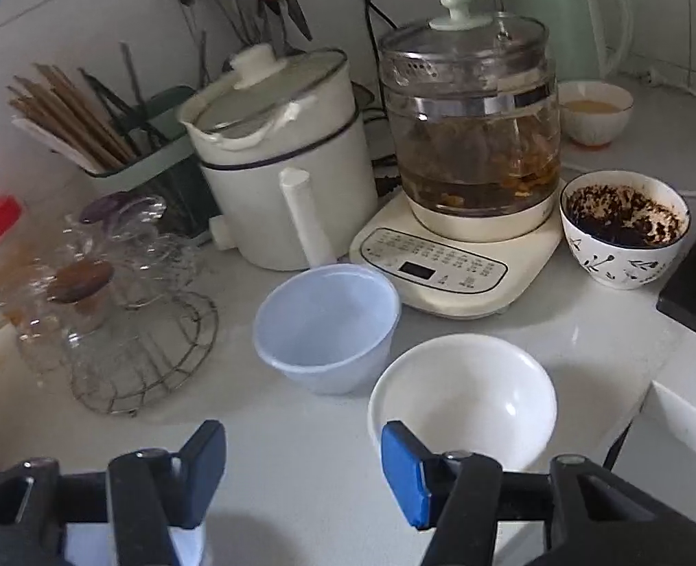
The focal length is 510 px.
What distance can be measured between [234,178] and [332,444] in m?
0.253

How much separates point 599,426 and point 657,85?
2.257 ft

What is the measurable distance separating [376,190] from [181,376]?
0.281m

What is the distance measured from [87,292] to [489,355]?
0.297 metres

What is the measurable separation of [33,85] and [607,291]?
0.604 meters

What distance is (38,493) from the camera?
2.72 inches

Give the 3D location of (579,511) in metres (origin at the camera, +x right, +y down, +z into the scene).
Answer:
(0.037, 0.035, 0.069)

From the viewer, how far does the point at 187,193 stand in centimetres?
56.7

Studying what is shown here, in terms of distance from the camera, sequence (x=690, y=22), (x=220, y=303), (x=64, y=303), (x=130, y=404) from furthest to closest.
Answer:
1. (x=690, y=22)
2. (x=220, y=303)
3. (x=130, y=404)
4. (x=64, y=303)

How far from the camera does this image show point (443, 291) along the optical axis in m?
0.407

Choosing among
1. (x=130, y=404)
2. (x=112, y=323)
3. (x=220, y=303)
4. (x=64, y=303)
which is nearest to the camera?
(x=64, y=303)

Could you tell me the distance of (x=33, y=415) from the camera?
443 millimetres

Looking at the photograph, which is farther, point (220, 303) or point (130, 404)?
point (220, 303)

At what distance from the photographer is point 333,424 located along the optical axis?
0.373 m

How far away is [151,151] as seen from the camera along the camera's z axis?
0.523 m

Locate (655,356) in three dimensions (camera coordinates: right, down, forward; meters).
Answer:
(0.247, 0.055, 0.350)

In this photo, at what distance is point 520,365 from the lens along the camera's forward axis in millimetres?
325

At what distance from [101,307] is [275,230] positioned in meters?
0.184

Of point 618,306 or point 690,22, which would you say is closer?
point 618,306

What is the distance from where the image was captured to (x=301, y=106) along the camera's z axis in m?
0.401

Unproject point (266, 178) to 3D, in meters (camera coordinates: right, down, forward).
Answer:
(-0.072, -0.094, 0.446)

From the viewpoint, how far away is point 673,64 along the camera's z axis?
686 mm

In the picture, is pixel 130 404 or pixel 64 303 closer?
pixel 64 303
